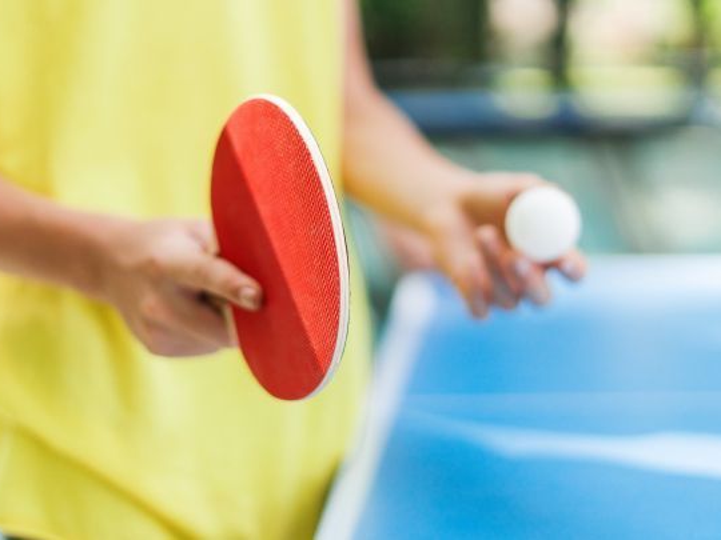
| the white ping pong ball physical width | 43 millimetres |
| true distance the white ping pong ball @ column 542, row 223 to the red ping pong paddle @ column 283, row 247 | 270 millimetres |
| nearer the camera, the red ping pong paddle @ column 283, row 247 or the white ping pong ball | The red ping pong paddle |
